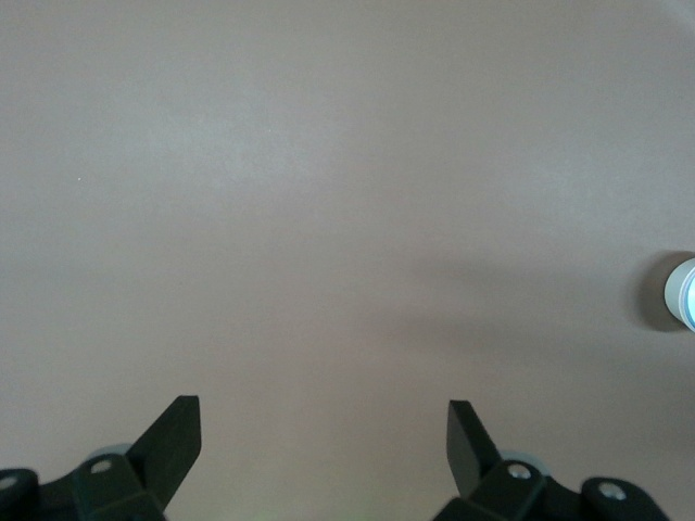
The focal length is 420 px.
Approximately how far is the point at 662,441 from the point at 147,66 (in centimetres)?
94.3

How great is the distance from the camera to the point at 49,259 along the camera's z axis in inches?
24.61

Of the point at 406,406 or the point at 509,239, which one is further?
the point at 406,406

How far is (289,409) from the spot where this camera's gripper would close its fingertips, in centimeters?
52.0

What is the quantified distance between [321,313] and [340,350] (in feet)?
0.208

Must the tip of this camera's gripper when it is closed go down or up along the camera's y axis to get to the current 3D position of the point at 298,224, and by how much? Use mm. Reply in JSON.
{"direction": "up", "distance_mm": 122}

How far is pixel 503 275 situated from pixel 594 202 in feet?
0.535

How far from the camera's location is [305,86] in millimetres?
581

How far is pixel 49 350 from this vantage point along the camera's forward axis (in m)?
0.646

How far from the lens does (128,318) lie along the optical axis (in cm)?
63.6

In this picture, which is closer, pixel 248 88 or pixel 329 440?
pixel 248 88

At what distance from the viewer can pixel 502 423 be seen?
645mm

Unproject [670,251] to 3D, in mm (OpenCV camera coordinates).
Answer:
(461, -20, 601)

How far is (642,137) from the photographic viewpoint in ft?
1.904

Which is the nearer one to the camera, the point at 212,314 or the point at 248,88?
the point at 248,88

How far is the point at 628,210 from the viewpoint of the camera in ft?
1.951

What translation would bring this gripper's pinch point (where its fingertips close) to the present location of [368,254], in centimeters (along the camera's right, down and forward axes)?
(3.6, -7.8, 44.9)

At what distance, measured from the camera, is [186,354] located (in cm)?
64.2

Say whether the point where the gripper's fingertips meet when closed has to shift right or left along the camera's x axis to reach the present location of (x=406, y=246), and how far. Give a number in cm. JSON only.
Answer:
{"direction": "right", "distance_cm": 9.1}

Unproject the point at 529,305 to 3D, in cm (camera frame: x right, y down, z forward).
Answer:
(26.3, 6.0, 61.8)

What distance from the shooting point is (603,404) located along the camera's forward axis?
63.7 centimetres

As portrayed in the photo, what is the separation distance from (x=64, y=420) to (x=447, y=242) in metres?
0.660

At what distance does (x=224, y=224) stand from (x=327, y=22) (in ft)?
1.029

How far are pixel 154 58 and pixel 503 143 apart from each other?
0.500 meters

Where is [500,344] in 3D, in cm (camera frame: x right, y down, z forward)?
(22.3, 11.9, 62.8)
